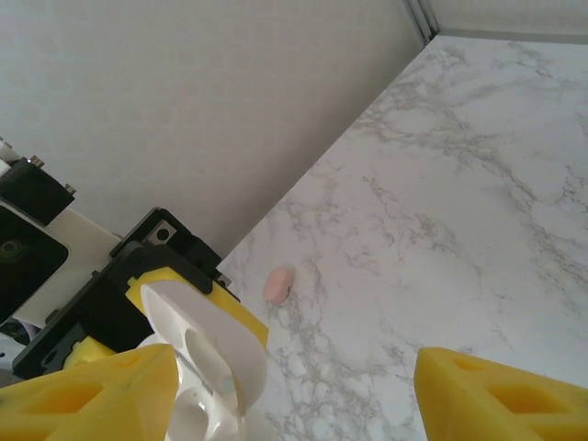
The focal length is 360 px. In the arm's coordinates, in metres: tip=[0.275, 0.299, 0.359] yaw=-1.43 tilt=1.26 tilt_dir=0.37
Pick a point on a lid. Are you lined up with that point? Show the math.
Lid: pixel (216, 355)
Going straight down, the gripper lands: below the picture
Offset right in the picture ~ -0.019 m
Offset up in the picture ~ 0.003 m
Picture right, in the arm's axes = (cos(yaw), sin(yaw)) = (cos(-1.43), sin(-1.43)) = (0.140, -0.990)
Picture up, in the arm's axes = (-sin(yaw), cos(yaw)) = (0.990, 0.140)
Move = offset right * picture right + offset up * picture up = -0.019 * (0.140, -0.990) + 0.003 * (0.990, 0.140) = (0.000, 0.019) m
New position = tip + move = (0.275, 0.299) + (0.000, 0.019) = (0.275, 0.318) m
Length of the move = sqrt(0.000**2 + 0.019**2) = 0.019 m
Lined up (within 0.02 m)? 0.019 < 0.02, so yes
